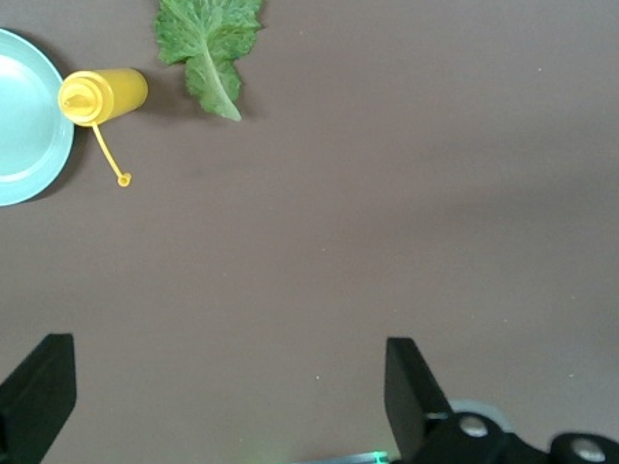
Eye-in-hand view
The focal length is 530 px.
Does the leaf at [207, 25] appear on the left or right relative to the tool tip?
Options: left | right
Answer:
left
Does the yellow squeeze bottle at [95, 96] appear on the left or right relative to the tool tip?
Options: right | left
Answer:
left
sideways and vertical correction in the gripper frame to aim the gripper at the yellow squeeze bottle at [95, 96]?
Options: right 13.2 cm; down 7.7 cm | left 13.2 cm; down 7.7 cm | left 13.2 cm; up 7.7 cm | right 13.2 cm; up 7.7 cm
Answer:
left 13.2 cm; up 7.7 cm
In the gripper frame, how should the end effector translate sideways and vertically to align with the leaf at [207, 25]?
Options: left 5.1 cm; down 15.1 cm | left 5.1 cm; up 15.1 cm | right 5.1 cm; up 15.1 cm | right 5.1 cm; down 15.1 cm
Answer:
left 5.1 cm; up 15.1 cm
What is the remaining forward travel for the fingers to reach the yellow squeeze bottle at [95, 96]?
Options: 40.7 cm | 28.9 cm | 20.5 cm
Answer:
28.9 cm
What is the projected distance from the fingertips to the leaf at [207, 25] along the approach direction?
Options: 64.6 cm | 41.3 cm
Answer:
41.3 cm
